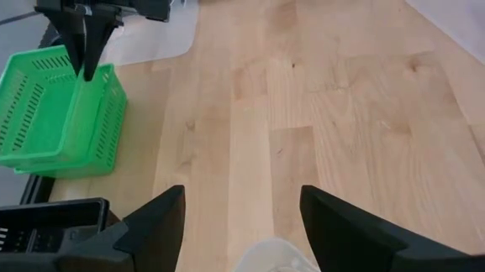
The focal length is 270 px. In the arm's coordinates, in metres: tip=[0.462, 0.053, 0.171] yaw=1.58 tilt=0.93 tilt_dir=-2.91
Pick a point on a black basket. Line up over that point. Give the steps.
Black basket: at (39, 227)
Where the gripper would land: (281, 266)
Error right in the image: about -0.281 m
Error up in the image: about 0.052 m
Image right, in the arm's axes = (cos(yaw), sin(yaw)) = (cos(1.58), sin(1.58)) = (-0.009, 1.000)
Image up, in the arm's axes = (-sin(yaw), cos(yaw)) = (-1.000, -0.009)
Move = error right * image right + error up * image up = -0.281 * (-0.009, 1.000) + 0.052 * (-1.000, -0.009) = (-0.049, -0.281) m
Goal = tip + move = (0.462, 0.053) + (-0.049, -0.281) = (0.413, -0.228) m
Length of the move = sqrt((-0.049)^2 + (-0.281)^2) = 0.285 m
Lined up to begin with (within 0.02 m)? 0.285 >= 0.02, so no
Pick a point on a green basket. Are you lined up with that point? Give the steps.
Green basket: at (34, 135)
Where the gripper would land: (281, 266)
Error right in the image: about -0.295 m
Error up in the image: about 0.163 m
Image right, in the arm's axes = (cos(yaw), sin(yaw)) = (cos(1.58), sin(1.58)) = (-0.009, 1.000)
Image up, in the arm's axes = (-sin(yaw), cos(yaw)) = (-1.000, -0.009)
Move = error right * image right + error up * image up = -0.295 * (-0.009, 1.000) + 0.163 * (-1.000, -0.009) = (-0.160, -0.296) m
Goal = tip + move = (0.462, 0.053) + (-0.160, -0.296) = (0.302, -0.243) m
Length of the move = sqrt((-0.160)^2 + (-0.296)^2) = 0.336 m
Lined up (within 0.02 m)? 0.336 >= 0.02, so no
